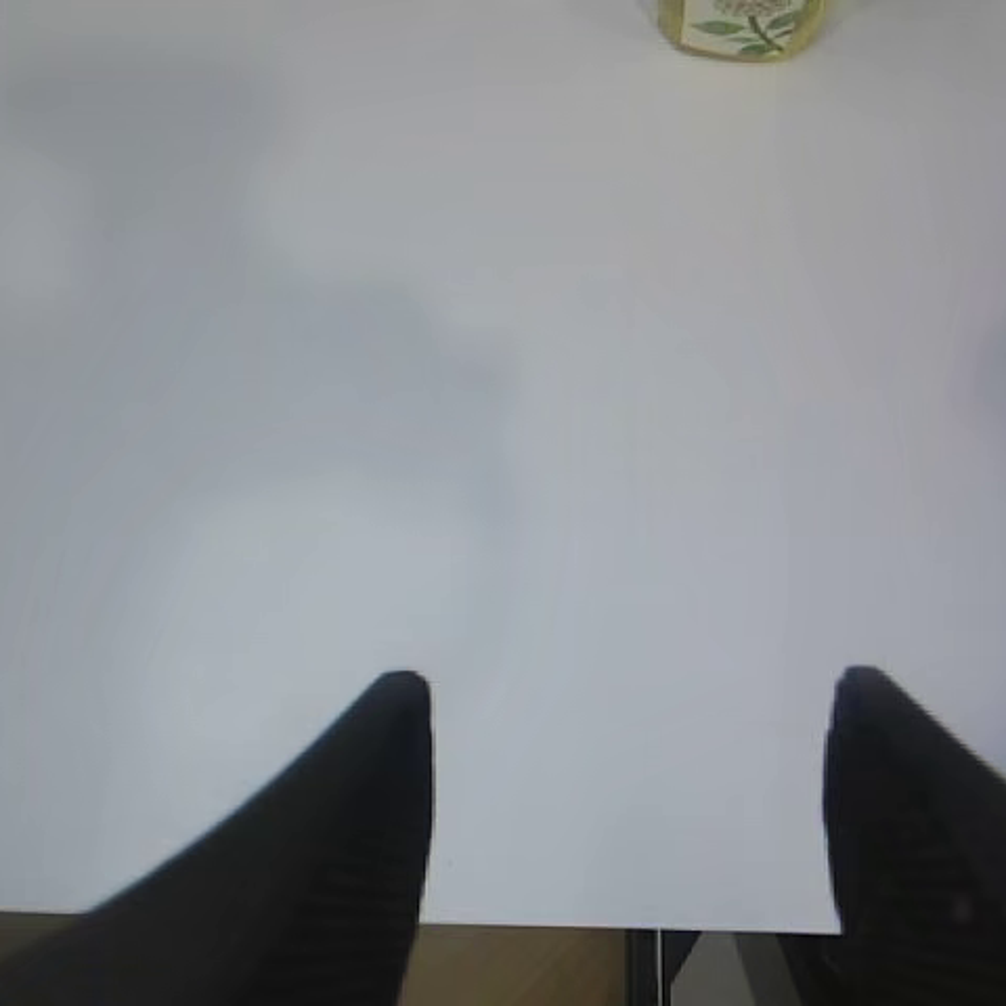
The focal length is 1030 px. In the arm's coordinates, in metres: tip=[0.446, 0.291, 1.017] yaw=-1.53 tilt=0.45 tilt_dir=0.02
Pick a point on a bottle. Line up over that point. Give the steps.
Bottle: at (726, 30)
Where the gripper would land: (608, 620)
Error right in the image: about 0.039 m
Error up in the image: about 0.207 m
Image right, in the arm's axes = (cos(yaw), sin(yaw)) = (cos(-1.53), sin(-1.53)) = (0.041, -0.999)
Image up, in the arm's axes = (-sin(yaw), cos(yaw)) = (0.999, 0.041)
Move = error right * image right + error up * image up = 0.039 * (0.041, -0.999) + 0.207 * (0.999, 0.041) = (0.208, -0.030) m
New position = tip + move = (0.446, 0.291) + (0.208, -0.030) = (0.654, 0.261) m
Length of the move = sqrt(0.208^2 + (-0.030)^2) = 0.210 m
Lined up before the move (within 0.02 m)? 0.210 >= 0.02, so no
